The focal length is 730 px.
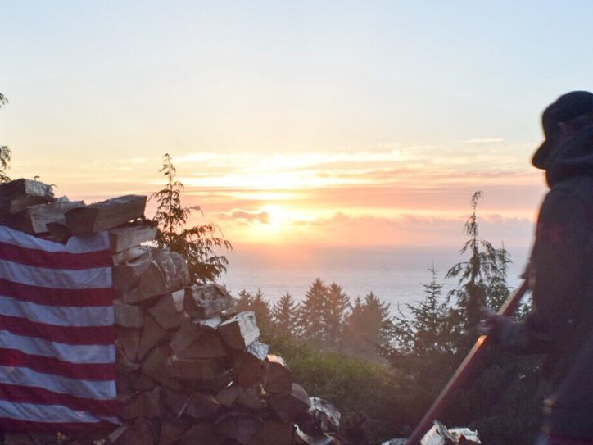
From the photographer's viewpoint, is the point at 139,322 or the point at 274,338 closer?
the point at 139,322

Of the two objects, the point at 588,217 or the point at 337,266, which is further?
the point at 337,266

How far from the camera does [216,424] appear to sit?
4.20 m

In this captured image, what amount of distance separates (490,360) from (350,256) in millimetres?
36225

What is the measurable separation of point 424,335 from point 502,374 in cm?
99

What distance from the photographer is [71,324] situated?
4.23 meters

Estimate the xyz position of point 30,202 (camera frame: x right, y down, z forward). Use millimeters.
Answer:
(-1667, -123, 4475)

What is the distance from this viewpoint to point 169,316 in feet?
13.7

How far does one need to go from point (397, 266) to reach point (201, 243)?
22.8 metres

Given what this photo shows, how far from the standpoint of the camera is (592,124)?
108 inches

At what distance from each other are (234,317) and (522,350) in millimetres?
2006

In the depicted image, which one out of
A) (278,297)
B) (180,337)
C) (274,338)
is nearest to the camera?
(180,337)

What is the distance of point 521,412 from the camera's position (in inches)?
279

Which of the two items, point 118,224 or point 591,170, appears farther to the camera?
point 118,224

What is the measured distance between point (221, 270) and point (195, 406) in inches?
264

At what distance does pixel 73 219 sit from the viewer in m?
4.27

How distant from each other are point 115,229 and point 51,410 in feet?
3.66

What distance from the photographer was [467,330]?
313 inches

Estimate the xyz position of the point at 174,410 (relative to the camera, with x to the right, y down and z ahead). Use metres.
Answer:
(-0.71, 1.09, 4.23)

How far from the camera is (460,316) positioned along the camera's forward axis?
809 centimetres

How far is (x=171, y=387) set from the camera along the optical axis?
13.9ft

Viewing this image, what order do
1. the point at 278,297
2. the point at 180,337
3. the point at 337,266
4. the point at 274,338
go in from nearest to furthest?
1. the point at 180,337
2. the point at 274,338
3. the point at 278,297
4. the point at 337,266

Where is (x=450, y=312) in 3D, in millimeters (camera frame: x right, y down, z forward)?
(1688, 991, 8180)
